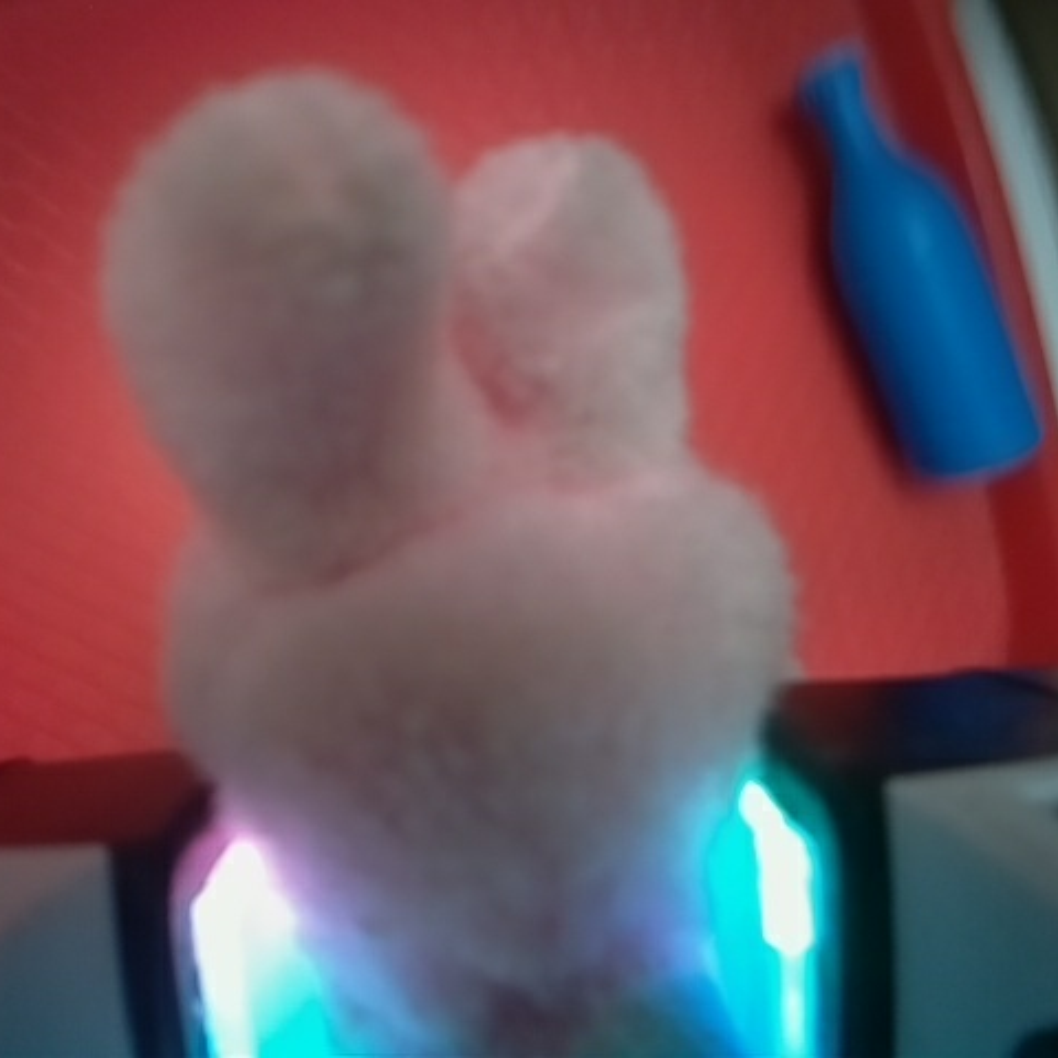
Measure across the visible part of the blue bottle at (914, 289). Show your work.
Real span ~ 12.1 cm
Edge pixels: (830, 54), (983, 480)
Apparent span = sqrt((983 - 830)**2 + (480 - 54)**2) = 453 px
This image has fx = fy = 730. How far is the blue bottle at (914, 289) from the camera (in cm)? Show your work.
Distance = focal length * real span / apparent span = 730 * 12.1 / 453 = 19.5 cm
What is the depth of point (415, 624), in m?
0.062
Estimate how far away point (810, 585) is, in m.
0.201
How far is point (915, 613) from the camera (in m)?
0.207
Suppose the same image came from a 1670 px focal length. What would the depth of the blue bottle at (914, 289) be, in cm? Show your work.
Distance = focal length * real span / apparent span = 1670 * 12.1 / 453 = 44.6 cm
